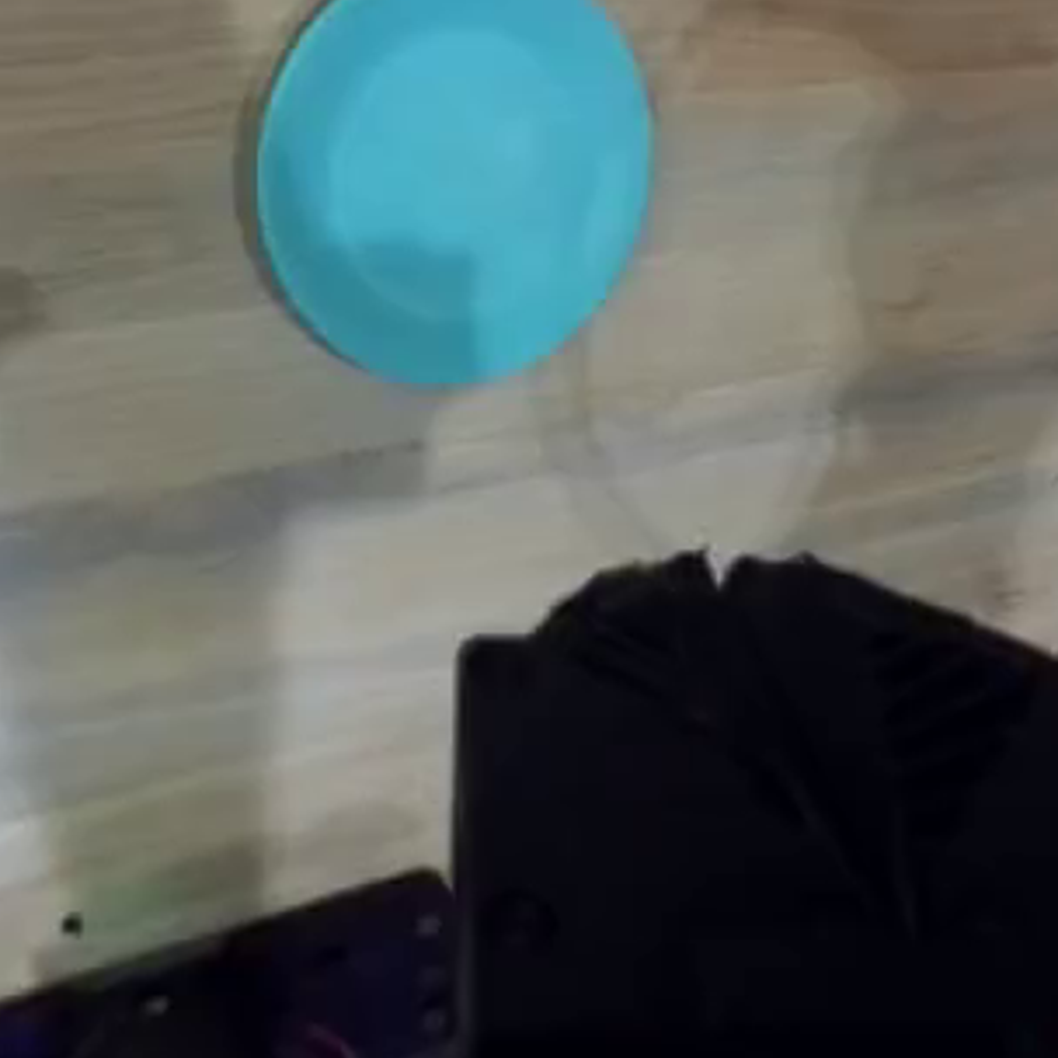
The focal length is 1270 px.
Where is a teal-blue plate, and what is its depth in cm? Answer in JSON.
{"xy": [447, 161], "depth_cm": 34.2}
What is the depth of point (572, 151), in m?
0.354
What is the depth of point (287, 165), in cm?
32.5
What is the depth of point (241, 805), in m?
0.389
